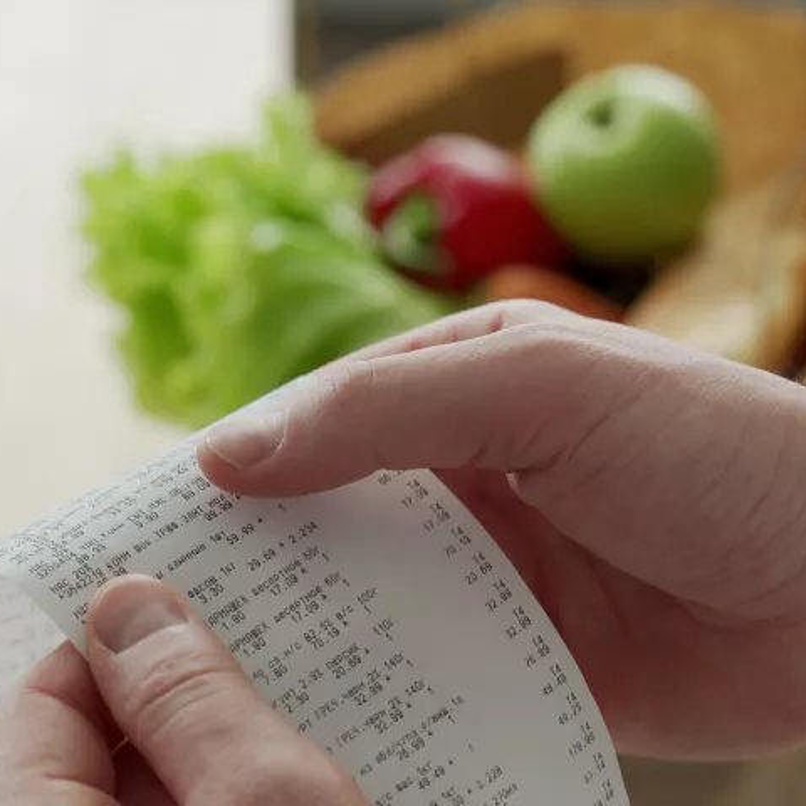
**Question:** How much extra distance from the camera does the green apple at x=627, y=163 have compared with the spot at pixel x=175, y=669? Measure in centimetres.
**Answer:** About 35.9 centimetres.

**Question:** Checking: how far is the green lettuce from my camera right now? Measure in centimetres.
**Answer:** About 81.0 centimetres.

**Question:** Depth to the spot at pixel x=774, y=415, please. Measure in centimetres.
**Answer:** About 60.0 centimetres.

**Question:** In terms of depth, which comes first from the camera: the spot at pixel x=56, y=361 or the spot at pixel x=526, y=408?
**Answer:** The spot at pixel x=526, y=408.

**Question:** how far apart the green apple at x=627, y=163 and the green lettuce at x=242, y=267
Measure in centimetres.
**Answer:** About 18.0 centimetres.

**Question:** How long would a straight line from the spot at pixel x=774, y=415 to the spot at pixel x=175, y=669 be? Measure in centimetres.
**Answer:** About 18.0 centimetres.

